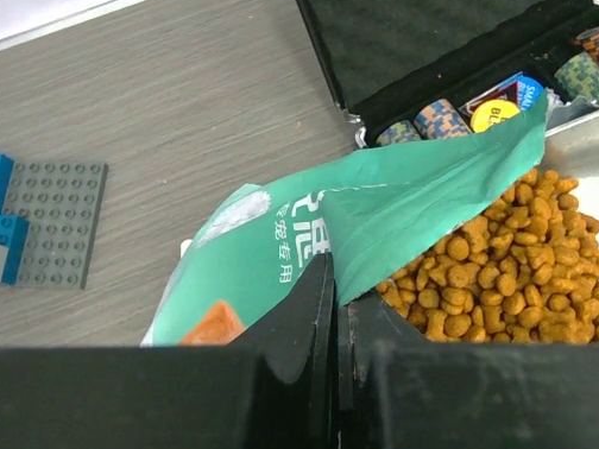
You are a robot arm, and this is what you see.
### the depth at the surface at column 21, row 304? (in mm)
513 millimeters, roughly.

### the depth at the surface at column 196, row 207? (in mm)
519 millimeters, roughly.

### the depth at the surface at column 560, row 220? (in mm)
150 millimeters, roughly.

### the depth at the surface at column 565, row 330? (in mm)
137 millimeters, roughly.

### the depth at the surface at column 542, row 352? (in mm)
33 millimeters, roughly.

